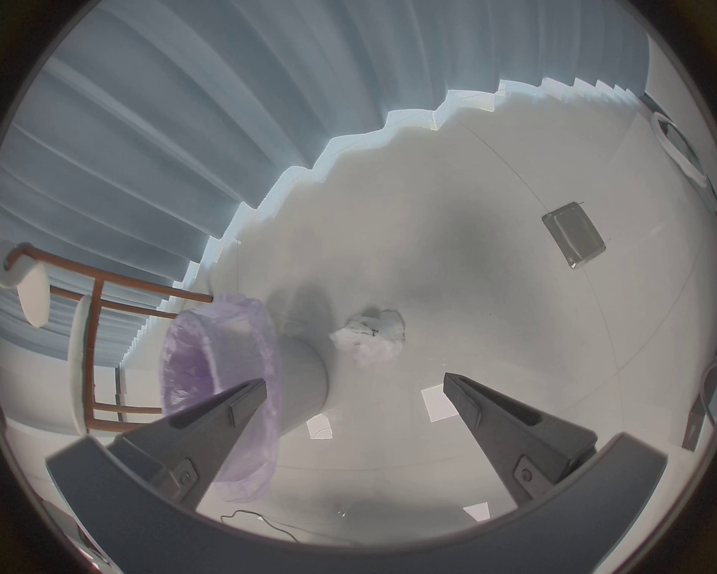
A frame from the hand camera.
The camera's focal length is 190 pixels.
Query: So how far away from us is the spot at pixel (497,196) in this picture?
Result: 312 mm.
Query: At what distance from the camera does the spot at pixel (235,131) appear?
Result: 375 mm.
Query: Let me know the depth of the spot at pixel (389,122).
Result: 472 mm.
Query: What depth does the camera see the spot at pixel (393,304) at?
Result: 348 mm.
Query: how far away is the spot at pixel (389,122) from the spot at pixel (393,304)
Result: 548 mm.
